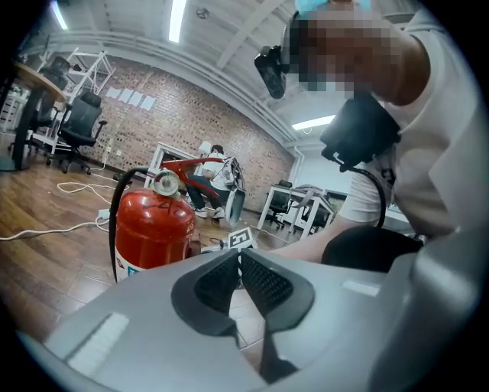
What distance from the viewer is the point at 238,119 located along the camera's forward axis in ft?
7.089

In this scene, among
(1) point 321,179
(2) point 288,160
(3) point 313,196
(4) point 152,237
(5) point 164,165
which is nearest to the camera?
(4) point 152,237

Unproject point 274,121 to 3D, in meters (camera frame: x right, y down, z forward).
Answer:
(0.698, -1.643, 2.250)

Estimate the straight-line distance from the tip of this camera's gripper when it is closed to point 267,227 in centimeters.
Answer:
175.5

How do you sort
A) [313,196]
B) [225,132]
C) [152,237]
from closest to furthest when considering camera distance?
[152,237] < [313,196] < [225,132]

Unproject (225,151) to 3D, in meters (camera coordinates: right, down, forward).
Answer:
(-0.359, -0.877, 2.180)

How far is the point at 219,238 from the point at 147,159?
182.3 centimetres

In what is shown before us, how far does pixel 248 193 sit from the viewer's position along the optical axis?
2678 mm

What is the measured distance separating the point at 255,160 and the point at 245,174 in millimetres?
429

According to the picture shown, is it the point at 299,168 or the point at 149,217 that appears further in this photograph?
the point at 299,168

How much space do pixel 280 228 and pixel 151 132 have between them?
2832 millimetres

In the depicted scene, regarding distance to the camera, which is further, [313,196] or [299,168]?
[299,168]

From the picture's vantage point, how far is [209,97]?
5.806ft

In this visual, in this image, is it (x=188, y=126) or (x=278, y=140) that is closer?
(x=188, y=126)

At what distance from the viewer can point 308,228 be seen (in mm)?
1054

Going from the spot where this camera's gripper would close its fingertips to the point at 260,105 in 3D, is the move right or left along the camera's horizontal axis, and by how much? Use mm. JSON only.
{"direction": "right", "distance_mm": 333}

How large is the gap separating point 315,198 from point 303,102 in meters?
1.795

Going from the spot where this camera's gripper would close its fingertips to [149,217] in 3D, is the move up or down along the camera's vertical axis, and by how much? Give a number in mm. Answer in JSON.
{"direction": "up", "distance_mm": 28}

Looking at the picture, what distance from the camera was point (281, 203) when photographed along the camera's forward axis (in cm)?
211.3

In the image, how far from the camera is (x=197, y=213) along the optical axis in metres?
1.182

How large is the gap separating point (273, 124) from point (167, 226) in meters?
2.910

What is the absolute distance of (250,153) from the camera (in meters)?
2.489

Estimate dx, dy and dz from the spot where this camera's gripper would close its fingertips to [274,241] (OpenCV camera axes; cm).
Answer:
(34.2, 46.7, 109.4)

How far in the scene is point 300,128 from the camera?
1931mm

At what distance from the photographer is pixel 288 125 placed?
7.828 feet

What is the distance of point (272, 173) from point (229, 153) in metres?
1.278

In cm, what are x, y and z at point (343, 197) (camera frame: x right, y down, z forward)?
(223.4, 3.6, 207.2)
